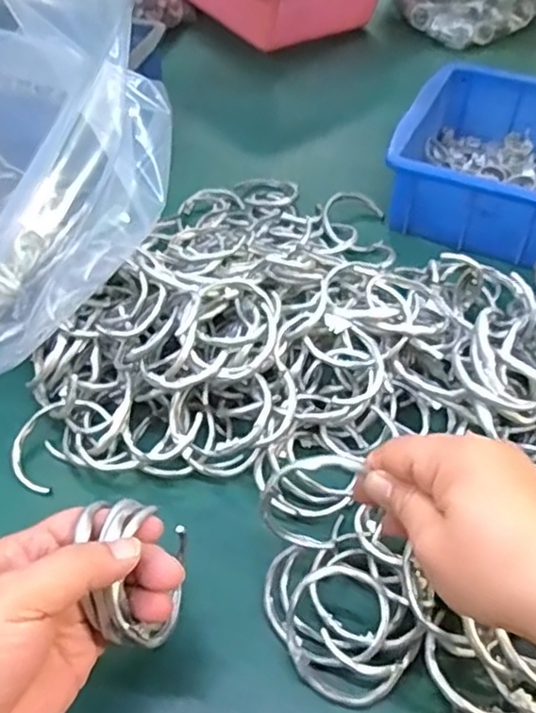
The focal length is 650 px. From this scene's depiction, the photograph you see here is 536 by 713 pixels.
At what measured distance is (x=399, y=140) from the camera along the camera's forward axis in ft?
1.70

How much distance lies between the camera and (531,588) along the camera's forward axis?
230 millimetres

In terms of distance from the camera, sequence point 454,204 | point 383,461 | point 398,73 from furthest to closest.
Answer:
point 398,73 > point 454,204 > point 383,461

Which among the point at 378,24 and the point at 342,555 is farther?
the point at 378,24

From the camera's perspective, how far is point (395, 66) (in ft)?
2.45

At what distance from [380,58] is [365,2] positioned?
2.46 inches

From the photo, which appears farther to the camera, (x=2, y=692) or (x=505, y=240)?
(x=505, y=240)

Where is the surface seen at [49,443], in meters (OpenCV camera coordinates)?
(-0.141, 0.057, 0.414)

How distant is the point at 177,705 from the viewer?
1.063 feet

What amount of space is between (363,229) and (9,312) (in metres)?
0.30

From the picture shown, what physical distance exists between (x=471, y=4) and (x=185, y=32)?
0.33 m

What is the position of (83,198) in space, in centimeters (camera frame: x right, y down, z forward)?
(-12.9, -11.0, 45.0)

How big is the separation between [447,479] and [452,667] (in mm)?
128

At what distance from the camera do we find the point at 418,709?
31.7cm

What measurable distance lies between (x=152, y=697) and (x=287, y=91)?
61.4 cm

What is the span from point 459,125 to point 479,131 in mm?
20

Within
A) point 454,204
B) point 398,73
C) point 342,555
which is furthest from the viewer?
point 398,73

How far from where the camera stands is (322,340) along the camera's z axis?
1.385ft

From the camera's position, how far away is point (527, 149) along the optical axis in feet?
1.96

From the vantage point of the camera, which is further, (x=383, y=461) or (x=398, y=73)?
(x=398, y=73)

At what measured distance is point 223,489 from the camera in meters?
0.40

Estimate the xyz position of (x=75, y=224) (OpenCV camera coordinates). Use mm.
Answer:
(-134, -92, 448)

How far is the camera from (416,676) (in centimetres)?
32.8
